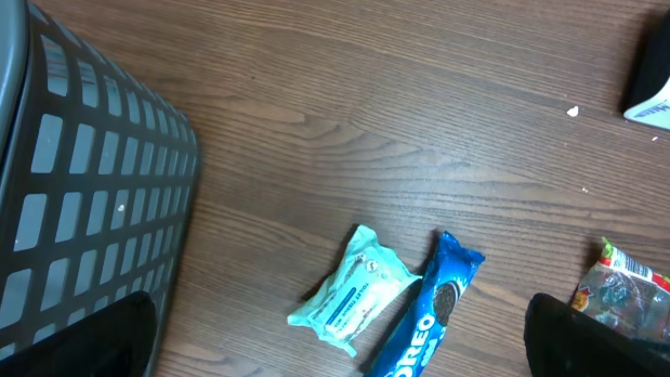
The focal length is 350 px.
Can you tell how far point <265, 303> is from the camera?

40 centimetres

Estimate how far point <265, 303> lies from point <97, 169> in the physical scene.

25 centimetres

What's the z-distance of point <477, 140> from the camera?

38 centimetres

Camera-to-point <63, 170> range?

18 centimetres

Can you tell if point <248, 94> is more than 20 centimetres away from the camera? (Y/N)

Y

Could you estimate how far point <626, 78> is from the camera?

38 centimetres

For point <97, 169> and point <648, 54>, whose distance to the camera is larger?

point <648, 54>

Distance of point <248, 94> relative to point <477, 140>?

26 centimetres

